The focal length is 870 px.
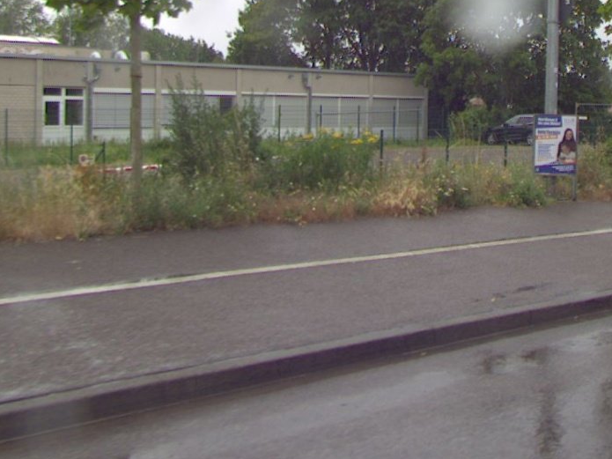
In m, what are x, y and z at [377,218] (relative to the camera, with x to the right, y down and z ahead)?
(0.85, -0.14, 10.43)

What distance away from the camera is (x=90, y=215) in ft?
29.0

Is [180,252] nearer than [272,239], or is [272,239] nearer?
[180,252]

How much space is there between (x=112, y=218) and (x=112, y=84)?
112ft

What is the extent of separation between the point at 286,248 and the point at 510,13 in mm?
44825

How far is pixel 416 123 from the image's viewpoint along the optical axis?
5485cm

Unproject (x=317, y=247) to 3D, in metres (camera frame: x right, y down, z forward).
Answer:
(0.11, 0.16, 8.46)

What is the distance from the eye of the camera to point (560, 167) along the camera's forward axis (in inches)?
509

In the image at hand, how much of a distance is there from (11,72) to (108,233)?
32540 mm

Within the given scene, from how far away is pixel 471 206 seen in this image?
11.6m

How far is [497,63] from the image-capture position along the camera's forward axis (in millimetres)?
56414

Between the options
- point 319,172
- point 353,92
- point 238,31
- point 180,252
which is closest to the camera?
point 180,252

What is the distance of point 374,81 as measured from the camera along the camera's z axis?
171 ft

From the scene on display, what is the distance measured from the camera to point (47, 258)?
7600 millimetres

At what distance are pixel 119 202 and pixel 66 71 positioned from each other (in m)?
32.8

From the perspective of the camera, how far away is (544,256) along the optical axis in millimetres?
8447

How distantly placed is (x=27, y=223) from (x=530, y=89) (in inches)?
1853

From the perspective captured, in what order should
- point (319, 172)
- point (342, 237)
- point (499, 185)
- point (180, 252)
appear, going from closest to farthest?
1. point (180, 252)
2. point (342, 237)
3. point (319, 172)
4. point (499, 185)

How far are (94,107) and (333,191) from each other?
32.6 metres

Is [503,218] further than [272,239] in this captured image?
Yes

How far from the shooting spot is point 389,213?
10.8 metres

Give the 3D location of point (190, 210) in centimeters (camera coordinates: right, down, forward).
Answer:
(-122, -20, 949)
